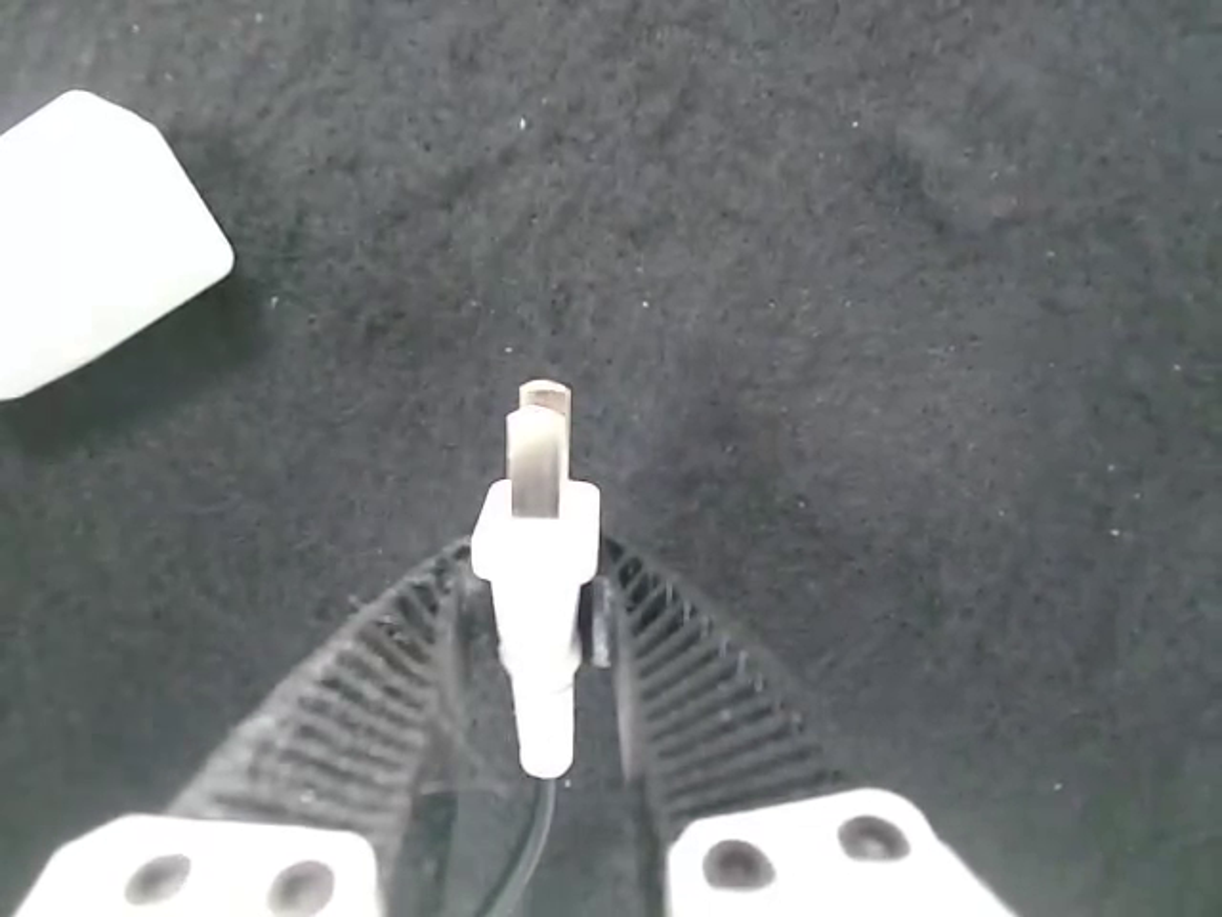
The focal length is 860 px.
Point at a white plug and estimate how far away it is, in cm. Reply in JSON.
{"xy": [539, 514], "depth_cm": 11.0}
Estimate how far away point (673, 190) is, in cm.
15.4
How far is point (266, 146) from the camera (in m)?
0.152
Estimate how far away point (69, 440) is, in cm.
15.3
